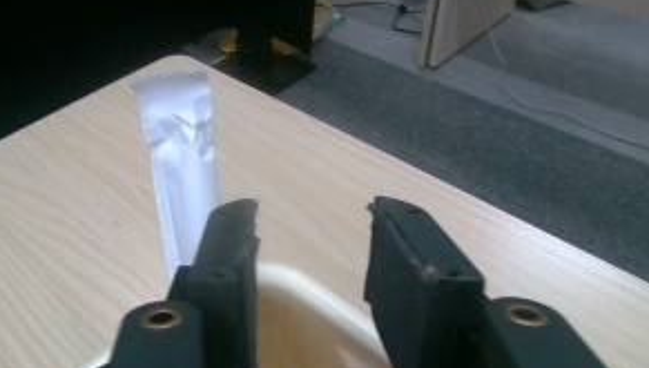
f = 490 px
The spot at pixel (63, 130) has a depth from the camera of 45 centimetres.
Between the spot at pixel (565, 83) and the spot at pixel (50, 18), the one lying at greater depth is the spot at pixel (565, 83).
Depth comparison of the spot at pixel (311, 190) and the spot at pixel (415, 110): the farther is the spot at pixel (415, 110).
